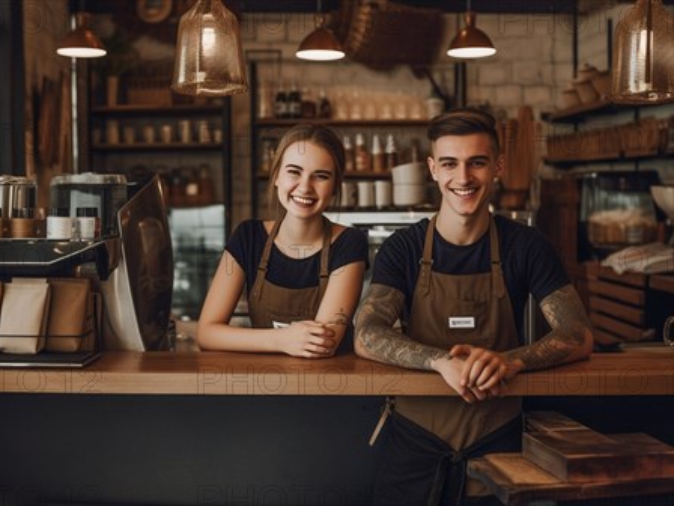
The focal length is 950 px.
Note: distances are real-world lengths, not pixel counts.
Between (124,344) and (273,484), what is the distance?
56 centimetres

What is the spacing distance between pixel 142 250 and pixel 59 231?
32cm

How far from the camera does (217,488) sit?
8.22 feet

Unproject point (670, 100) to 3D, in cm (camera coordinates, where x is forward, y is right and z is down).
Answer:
(248, 87, -40)

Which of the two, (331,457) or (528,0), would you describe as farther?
(528,0)

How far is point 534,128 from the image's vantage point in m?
6.79

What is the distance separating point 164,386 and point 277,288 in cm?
61

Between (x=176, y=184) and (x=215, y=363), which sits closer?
(x=215, y=363)

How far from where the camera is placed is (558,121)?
290 inches

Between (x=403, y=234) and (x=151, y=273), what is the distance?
0.78m

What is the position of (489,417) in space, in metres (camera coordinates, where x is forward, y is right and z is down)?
(2.26, 0.36, 0.39)

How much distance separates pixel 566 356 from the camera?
7.59 feet

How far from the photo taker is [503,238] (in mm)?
2504

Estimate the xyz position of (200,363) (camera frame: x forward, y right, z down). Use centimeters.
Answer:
(237, -34, 27)

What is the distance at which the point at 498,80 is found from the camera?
7654 millimetres

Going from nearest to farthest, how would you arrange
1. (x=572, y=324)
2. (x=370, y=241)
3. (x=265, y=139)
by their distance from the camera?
(x=572, y=324) < (x=370, y=241) < (x=265, y=139)

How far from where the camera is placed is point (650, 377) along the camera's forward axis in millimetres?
2233

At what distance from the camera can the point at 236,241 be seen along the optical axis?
111 inches

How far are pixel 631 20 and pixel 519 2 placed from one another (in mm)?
5286

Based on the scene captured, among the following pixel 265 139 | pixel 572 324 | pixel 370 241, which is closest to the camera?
pixel 572 324

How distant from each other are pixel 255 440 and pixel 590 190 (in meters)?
4.29

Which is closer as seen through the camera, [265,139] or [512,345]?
[512,345]

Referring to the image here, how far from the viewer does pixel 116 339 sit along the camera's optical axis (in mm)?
2626
